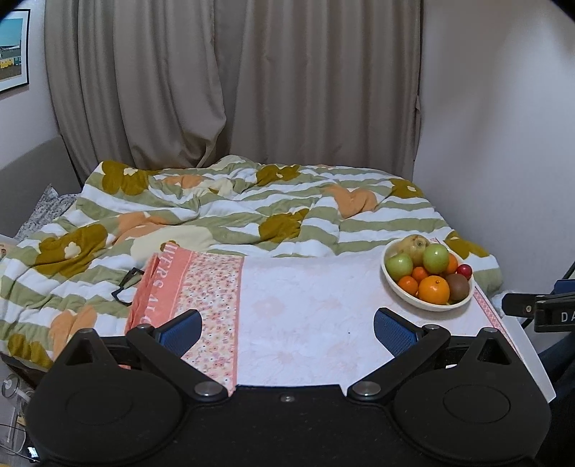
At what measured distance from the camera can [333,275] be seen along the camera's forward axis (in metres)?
0.493

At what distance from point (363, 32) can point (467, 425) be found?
159.0cm

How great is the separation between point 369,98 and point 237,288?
1.388 meters

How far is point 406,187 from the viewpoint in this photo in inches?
47.80

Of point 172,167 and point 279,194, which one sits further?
point 172,167

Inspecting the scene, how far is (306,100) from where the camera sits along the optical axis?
4.291 feet

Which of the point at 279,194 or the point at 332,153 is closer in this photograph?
the point at 279,194

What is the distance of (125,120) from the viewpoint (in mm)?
1124

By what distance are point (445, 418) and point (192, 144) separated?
1516 mm

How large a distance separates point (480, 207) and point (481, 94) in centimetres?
49.9

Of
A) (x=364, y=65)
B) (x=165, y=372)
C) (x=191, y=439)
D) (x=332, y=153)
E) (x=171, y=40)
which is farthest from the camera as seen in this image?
(x=332, y=153)

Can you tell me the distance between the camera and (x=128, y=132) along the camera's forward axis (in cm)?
116.3

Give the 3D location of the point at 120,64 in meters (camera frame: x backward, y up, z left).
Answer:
(-0.931, 0.963, 0.868)

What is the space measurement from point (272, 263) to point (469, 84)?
1157mm

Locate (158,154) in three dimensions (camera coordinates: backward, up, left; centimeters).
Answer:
(-128.6, 52.7, 71.3)

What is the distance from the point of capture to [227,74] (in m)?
1.149

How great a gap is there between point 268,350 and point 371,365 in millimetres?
150

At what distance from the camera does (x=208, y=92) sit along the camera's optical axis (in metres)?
1.124

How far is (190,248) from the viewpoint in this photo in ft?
2.702

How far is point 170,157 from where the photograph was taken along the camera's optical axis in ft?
4.295

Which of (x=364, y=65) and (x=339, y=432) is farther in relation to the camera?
(x=364, y=65)

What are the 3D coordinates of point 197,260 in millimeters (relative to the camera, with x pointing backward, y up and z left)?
(-532, -21, 188)

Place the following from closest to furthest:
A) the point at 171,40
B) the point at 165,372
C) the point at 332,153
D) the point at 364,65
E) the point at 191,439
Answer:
the point at 191,439 → the point at 165,372 → the point at 171,40 → the point at 364,65 → the point at 332,153
